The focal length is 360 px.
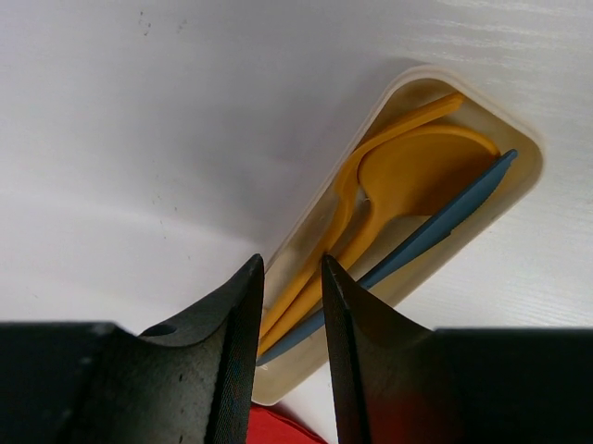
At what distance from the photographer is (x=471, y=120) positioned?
0.346 ft

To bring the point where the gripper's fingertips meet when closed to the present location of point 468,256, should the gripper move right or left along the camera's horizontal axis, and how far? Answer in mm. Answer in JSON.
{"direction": "right", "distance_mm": 73}

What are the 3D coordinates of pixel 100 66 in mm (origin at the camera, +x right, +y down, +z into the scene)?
(-69, -55, 126)

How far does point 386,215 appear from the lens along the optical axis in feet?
0.42

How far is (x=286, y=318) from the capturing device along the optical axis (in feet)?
0.56

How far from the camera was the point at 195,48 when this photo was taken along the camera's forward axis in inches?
4.58

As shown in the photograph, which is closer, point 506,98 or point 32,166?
point 506,98

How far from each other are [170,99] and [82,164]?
58mm

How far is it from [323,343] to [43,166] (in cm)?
15.4

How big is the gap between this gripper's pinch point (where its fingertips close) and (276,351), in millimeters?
59

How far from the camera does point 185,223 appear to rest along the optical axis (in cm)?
16.7

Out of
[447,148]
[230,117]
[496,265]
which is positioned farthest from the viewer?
[496,265]

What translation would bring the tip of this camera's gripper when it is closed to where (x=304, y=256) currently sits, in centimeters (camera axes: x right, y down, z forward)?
(0.5, -0.4, 0.0)

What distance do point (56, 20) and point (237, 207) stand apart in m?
0.09

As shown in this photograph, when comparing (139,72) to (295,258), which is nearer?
(139,72)

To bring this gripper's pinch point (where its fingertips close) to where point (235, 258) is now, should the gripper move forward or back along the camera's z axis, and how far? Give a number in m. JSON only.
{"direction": "forward", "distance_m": 0.026}

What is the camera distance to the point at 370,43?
0.11 meters

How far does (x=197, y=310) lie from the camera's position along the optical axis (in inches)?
3.53

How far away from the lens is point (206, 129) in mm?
134

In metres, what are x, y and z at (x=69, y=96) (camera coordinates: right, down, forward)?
(-0.086, -0.047, 0.136)

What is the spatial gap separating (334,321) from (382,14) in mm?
87

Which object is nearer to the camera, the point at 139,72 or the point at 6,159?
the point at 139,72

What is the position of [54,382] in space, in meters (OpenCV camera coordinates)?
(-0.020, 0.014, 0.030)

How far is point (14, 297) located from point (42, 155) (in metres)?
0.14

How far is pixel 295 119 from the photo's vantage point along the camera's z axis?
0.13 metres

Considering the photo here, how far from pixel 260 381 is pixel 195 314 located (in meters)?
0.15

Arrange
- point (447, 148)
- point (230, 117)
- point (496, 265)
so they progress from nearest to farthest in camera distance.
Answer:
point (447, 148) → point (230, 117) → point (496, 265)
